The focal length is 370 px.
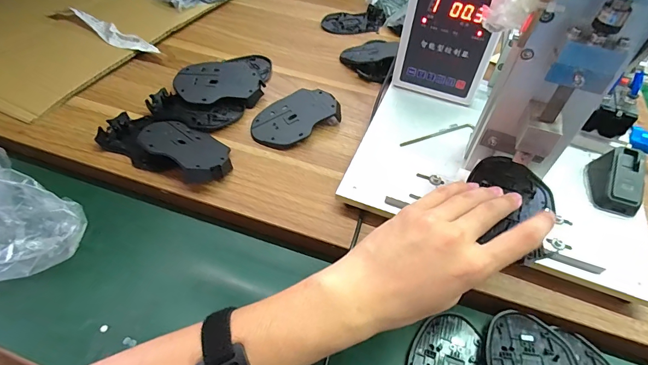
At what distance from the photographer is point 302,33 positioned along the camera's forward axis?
0.636 meters

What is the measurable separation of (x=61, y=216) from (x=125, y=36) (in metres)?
0.322

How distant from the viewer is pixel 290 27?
0.654 m

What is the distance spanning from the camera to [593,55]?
235 mm

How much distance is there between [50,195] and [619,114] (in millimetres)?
592

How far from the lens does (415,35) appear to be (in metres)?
0.440

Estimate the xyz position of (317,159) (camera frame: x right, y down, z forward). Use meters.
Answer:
(-0.007, -0.028, 0.440)

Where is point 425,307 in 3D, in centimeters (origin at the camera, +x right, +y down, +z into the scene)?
(7.1, 8.8, 25.9)

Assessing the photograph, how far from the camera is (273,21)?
0.664 m

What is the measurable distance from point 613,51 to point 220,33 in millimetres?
559

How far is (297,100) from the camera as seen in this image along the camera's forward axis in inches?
18.86

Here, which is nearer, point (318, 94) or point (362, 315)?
point (362, 315)

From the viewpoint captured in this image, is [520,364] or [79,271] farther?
[79,271]

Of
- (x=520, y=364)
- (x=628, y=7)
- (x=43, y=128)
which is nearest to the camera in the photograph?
(x=628, y=7)

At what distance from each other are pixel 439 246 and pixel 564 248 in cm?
15.9

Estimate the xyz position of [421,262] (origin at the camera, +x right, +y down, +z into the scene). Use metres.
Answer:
(0.067, 0.055, 0.253)

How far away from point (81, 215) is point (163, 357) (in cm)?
21.6

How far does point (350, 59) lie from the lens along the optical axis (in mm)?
558

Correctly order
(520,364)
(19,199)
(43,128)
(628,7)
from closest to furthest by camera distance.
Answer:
(628,7), (520,364), (19,199), (43,128)

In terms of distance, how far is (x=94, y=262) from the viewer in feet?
1.243

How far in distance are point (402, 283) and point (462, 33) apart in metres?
0.310

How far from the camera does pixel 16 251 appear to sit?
34.1cm
